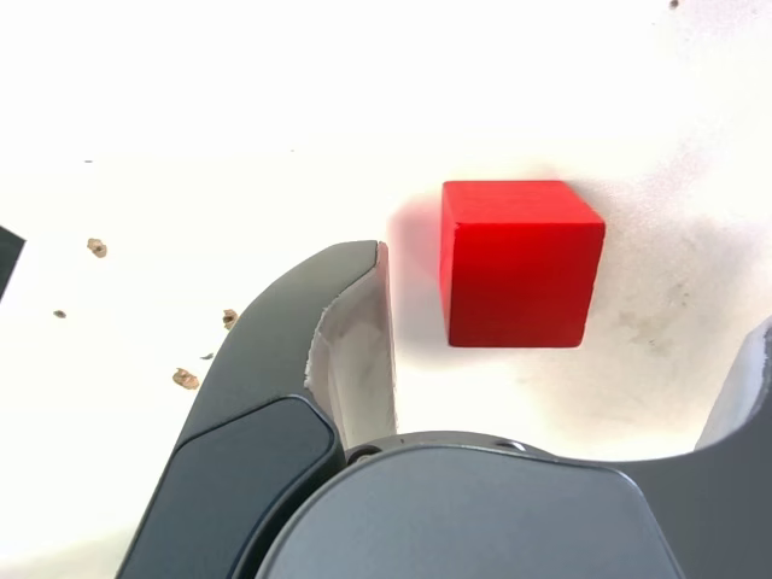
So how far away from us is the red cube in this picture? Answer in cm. 12.8
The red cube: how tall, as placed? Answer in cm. 4.2
